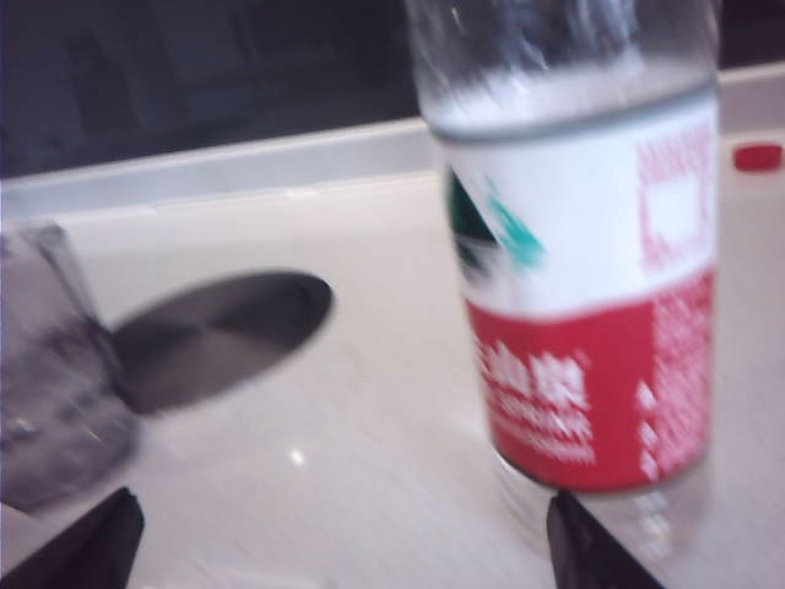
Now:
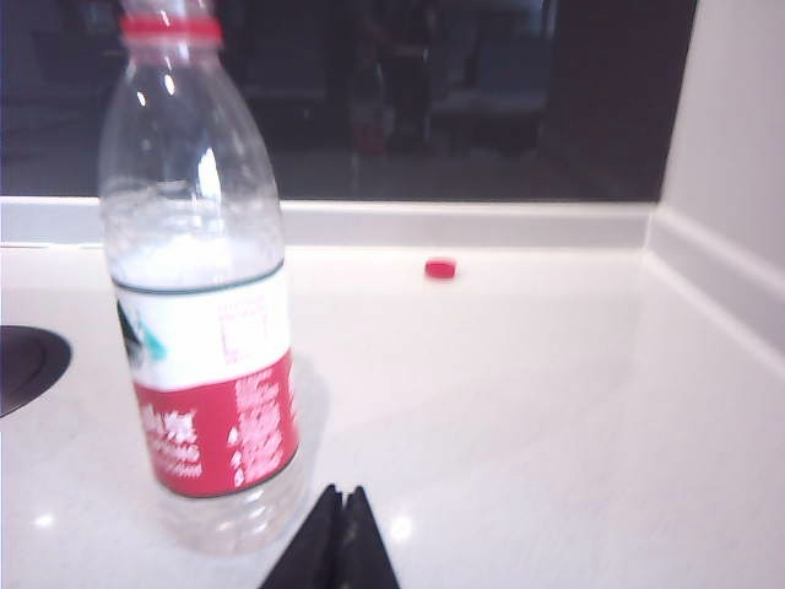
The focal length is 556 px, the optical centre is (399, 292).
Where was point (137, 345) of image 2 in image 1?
[488, 242]
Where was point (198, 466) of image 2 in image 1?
[585, 446]
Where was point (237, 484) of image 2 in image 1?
[649, 475]
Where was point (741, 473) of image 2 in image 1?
out of view
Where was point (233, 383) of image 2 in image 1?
[649, 304]
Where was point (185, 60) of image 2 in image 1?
out of view
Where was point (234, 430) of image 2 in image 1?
[647, 386]
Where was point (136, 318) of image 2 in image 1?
[488, 193]
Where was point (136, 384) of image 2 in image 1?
[477, 312]
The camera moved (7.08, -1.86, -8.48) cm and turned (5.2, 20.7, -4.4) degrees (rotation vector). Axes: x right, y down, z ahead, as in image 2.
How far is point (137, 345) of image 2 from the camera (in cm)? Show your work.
Same point in image 1: (488, 242)
Lens distortion: small
Without the rotation = (488, 242) rotated by (-5.2, -20.7, 4.4) degrees = (287, 292)
Shift in x = 287 − 137 = 150 px
Pixels from centre = 287 − 399 = -112 px
Depth = (focal length × move right − pixels from centre × move ahead) / shift = (556 × 7.08 − (-112) × (-8.48)) / 150 = (3936.48 − 949.76) / 150 = 2986.72 / 150 = 19.9 cm
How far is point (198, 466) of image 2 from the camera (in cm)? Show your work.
Same point in image 1: (585, 446)
Lens distortion: small
Without the rotation = (585, 446) rotated by (-5.2, -20.7, 4.4) degrees = (366, 499)
Shift in x = 366 − 198 = 168 px
Pixels from centre = 366 − 399 = -33 px
Depth = (focal length × move right − pixels from centre × move ahead) / shift = (556 × 7.08 − (-33) × (-8.48)) / 168 = (3936.48 − 279.84) / 168 = 3656.64 / 168 = 21.8 cm
